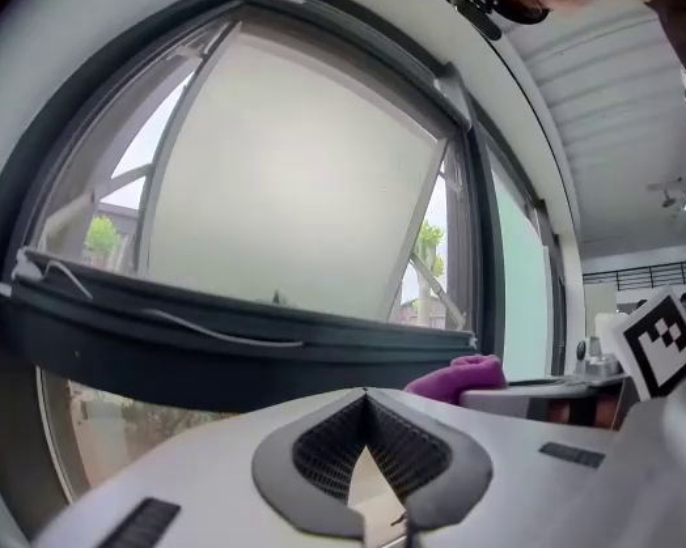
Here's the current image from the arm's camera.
State how much farther from the camera pixel (x=424, y=351) is than the cloth located at (x=456, y=376). In centimeters, please.
Answer: 14.0
Could you estimate how far pixel (x=204, y=364) is from the camera? In centimeters, please.
Answer: 16.3
What is the depth value of pixel (x=394, y=194)? In centimeters, please.
Answer: 58.2
How much is the distance from the cloth located at (x=456, y=376) to pixel (x=424, y=351)? In centimeters, please.
Answer: 14.8
Pixel (x=499, y=229) farther than pixel (x=321, y=410) by? In centimeters, please.
Answer: 34.2
depth of pixel (x=526, y=233)
In centimeters, please.
Answer: 98.5
Estimate how far pixel (x=526, y=233) lies from pixel (x=204, y=364) in the physical scene. In centimeters, please.
Answer: 161.4
Distance of pixel (x=453, y=425) from the lens? In centimeters, please.
Answer: 5.5
